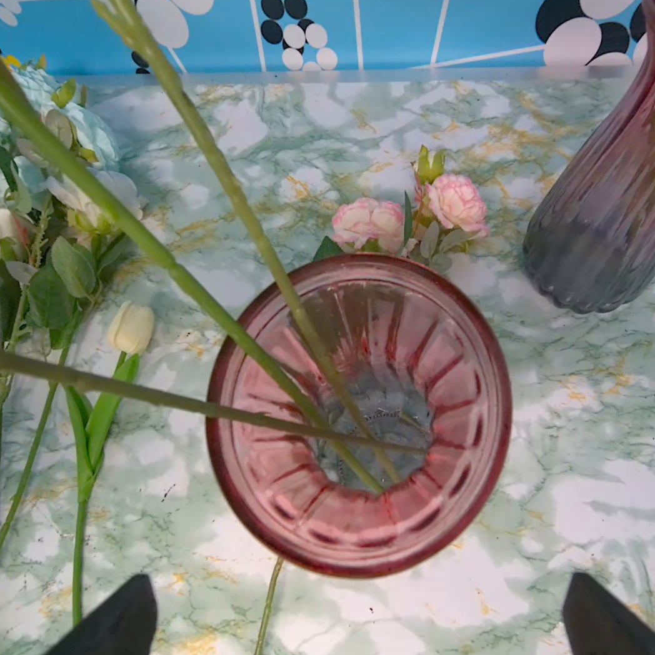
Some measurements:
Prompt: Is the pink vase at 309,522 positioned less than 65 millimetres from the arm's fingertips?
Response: Yes

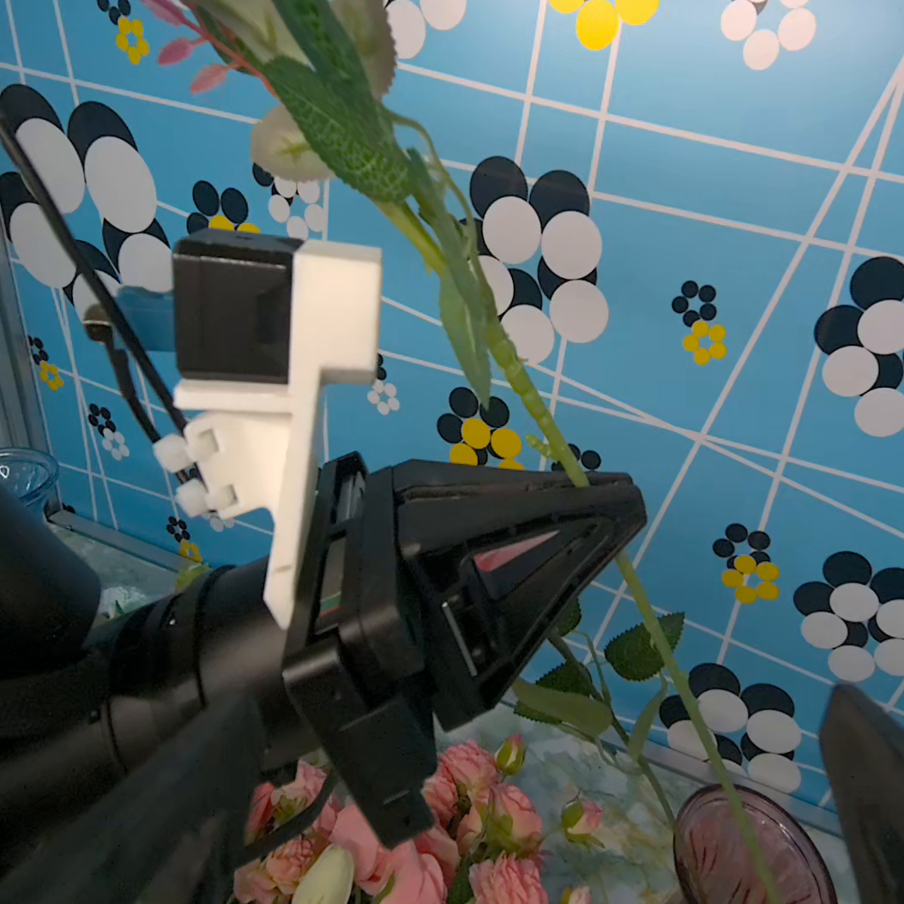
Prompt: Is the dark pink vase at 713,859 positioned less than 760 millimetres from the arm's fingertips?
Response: Yes

